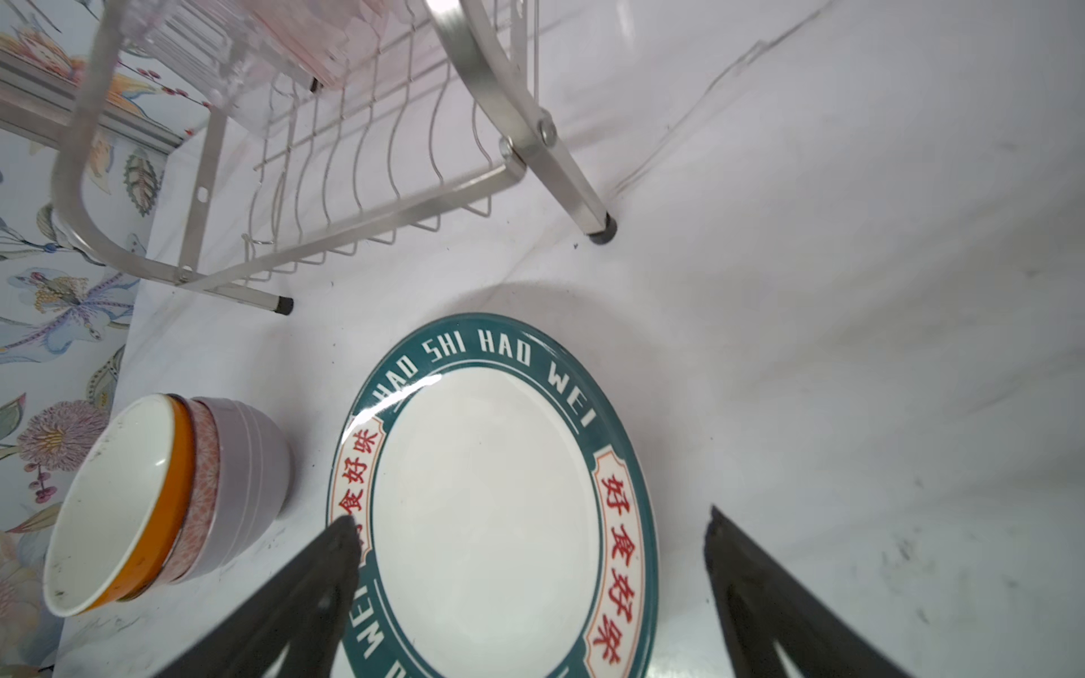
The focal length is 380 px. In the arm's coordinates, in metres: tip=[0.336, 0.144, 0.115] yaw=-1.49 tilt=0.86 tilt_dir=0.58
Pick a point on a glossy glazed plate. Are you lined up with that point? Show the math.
Glossy glazed plate: pixel (487, 483)
Spot straight below the gripper: (613, 493)
Offset right in the image ≈ -0.075 m
Offset up in the image ≈ -0.002 m
Image right, in the arm's axes = (cos(yaw), sin(yaw)) = (cos(-1.49), sin(-1.49)) = (0.081, -0.997)
Image up, in the arm's axes = (-sin(yaw), cos(yaw)) = (0.997, 0.081)
Move = offset right * image right + offset up * image up = -0.075 * (0.081, -0.997) + (-0.002) * (0.997, 0.081) = (-0.008, 0.075) m
Target = tip + move = (0.336, 0.144) + (-0.008, 0.075) = (0.328, 0.219) m
Distance to move = sqrt((-0.008)^2 + 0.075^2) = 0.075 m
Lined up (within 0.02 m)? 0.075 >= 0.02, so no
